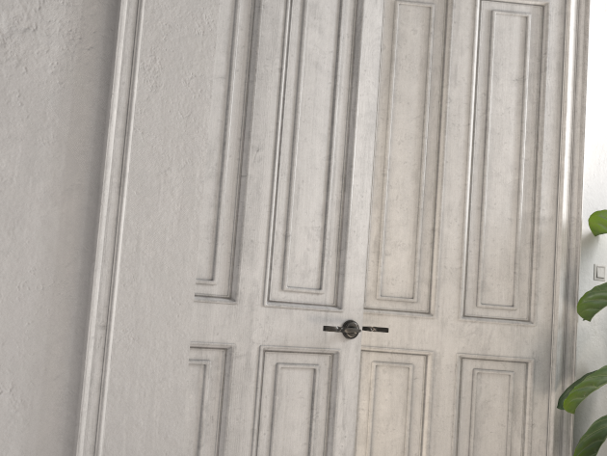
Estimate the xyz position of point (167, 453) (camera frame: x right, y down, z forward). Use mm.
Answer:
(-509, 841, 3194)

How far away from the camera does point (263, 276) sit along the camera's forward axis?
3440 mm

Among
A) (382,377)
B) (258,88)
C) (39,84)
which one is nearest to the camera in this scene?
(39,84)

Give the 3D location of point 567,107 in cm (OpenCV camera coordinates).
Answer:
(130, -60, 425)

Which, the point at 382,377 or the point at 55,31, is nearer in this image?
the point at 55,31

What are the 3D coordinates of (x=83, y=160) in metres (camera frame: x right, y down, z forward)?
(-0.80, -0.25, 3.08)

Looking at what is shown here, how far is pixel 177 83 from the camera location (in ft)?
10.7

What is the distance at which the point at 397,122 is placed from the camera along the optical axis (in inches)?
165

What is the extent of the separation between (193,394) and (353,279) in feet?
2.76

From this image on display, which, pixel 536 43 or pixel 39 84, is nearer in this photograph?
pixel 39 84

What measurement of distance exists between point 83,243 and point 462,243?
1.90 metres

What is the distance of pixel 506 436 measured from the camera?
4126 mm

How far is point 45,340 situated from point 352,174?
144 centimetres

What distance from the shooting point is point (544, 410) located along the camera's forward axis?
13.6 ft

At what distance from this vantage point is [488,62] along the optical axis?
4265mm

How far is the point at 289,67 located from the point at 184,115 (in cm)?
54

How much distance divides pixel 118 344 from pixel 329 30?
160cm

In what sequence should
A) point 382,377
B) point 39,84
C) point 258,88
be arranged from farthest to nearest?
point 382,377, point 258,88, point 39,84

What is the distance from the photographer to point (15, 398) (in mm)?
2937

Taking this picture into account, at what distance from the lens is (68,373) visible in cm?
303

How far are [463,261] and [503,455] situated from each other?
36.8 inches

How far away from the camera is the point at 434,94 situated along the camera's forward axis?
13.8 feet
